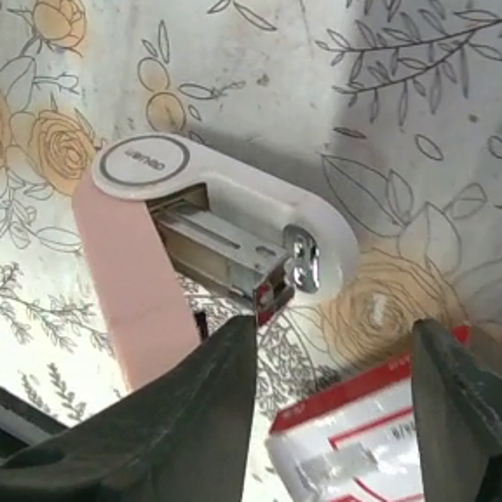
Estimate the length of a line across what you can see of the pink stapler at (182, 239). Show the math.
Real size ≈ 4.8 cm
Opposite edges: (94, 280), (295, 187)
Size in the image = √((295 − 94)² + (280 − 187)²) = 221 px
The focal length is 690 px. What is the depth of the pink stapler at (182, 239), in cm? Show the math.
Depth = focal length × real size ÷ size in the image = 690 × 4.8 ÷ 221 = 15.0 cm
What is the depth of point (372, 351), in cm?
17.9
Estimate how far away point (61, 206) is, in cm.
20.9
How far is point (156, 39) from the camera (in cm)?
16.9
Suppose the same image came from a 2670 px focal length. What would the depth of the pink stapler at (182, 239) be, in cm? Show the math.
Depth = focal length × real size ÷ size in the image = 2670 × 4.8 ÷ 221 = 58.0 cm
